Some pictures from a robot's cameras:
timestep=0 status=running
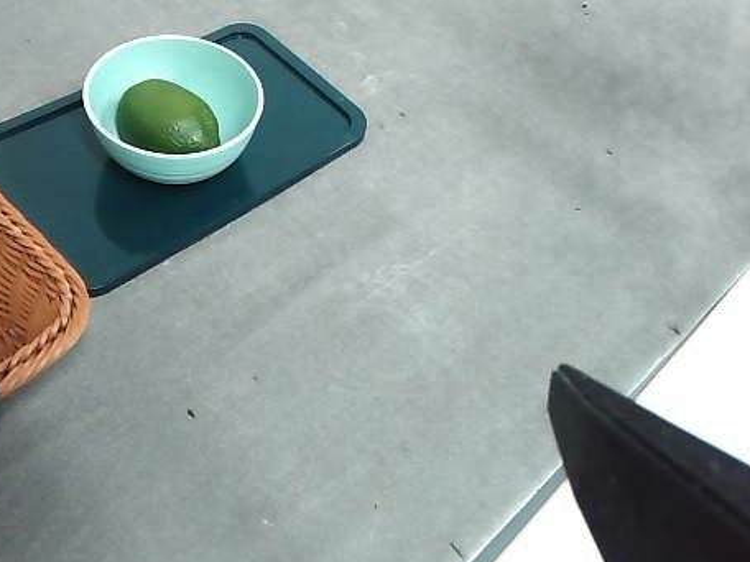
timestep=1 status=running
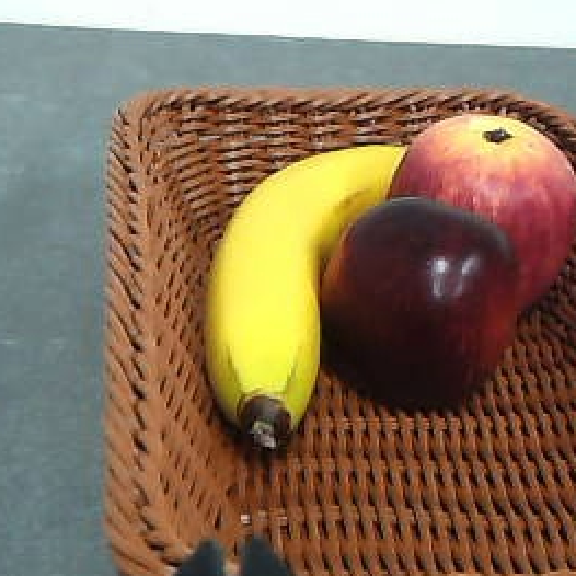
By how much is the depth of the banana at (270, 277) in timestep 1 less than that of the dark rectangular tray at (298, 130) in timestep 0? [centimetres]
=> 24.9 centimeters
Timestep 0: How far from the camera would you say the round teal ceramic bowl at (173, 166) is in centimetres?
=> 48.2 centimeters
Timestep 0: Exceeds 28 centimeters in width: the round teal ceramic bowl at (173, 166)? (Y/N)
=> N
